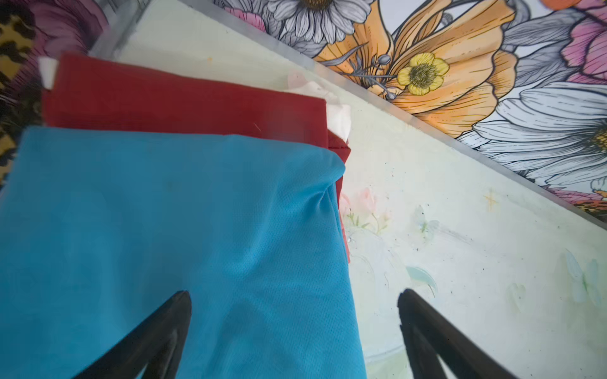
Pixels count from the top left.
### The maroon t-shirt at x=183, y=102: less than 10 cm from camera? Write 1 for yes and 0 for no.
0

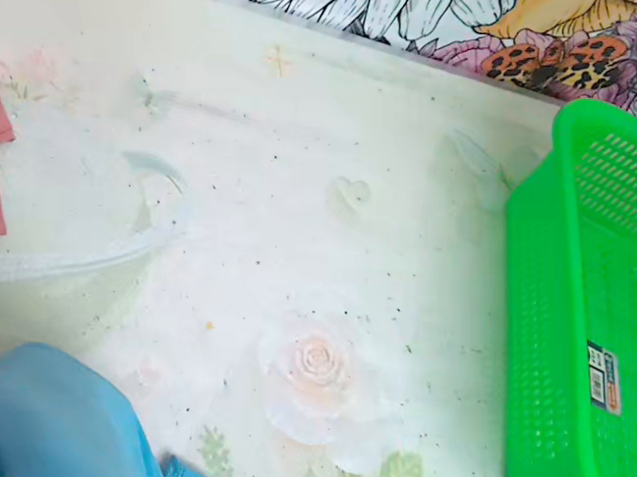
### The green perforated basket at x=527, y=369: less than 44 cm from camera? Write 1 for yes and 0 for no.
0

